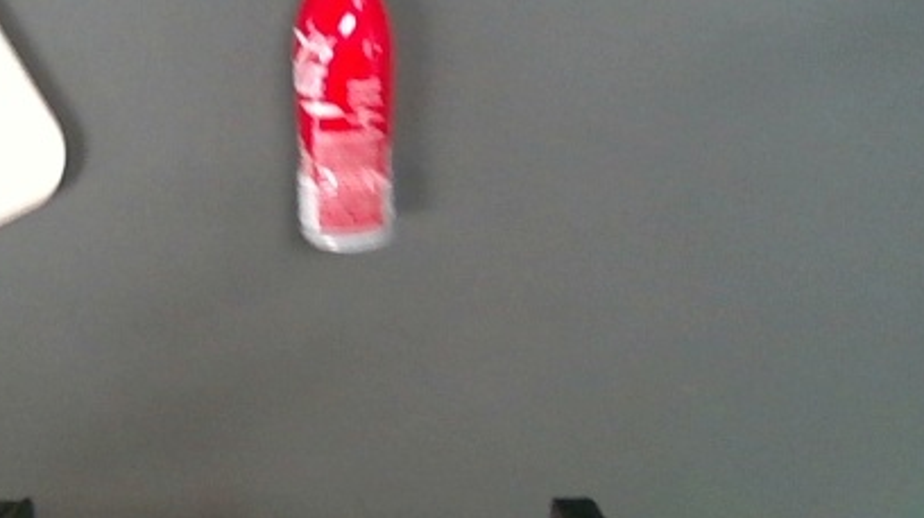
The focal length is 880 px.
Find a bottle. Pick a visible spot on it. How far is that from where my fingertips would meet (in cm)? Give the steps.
Where the fingertips would meet: at (283, 515), depth ~ 15.5 cm
Bottle: at (340, 35), depth ~ 43.4 cm
Forward = object depth - fingertip depth = 43.4 - 15.5 = 27.9 cm
Right of the fingertips ~ 1.1 cm
Down from the fingertips ~ -14.3 cm
Total distance = sqrt(forward**2 + right**2 + down**2) = sqrt(27.9**2 + 1.1**2 + (-14.3)**2) = 31.4 cm
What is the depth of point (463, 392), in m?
0.548
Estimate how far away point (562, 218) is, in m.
0.509
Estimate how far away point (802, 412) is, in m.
0.551
